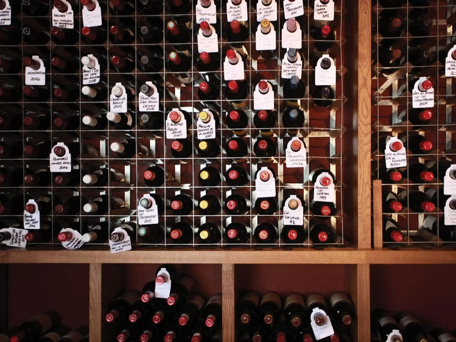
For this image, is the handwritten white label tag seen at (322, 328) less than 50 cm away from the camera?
no

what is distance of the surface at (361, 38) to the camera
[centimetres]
94.5 cm

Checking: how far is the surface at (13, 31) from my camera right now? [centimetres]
103.5 cm

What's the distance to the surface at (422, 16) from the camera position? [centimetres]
99.4 cm

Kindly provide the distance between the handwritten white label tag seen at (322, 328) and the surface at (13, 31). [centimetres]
126.3 cm

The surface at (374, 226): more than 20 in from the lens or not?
yes

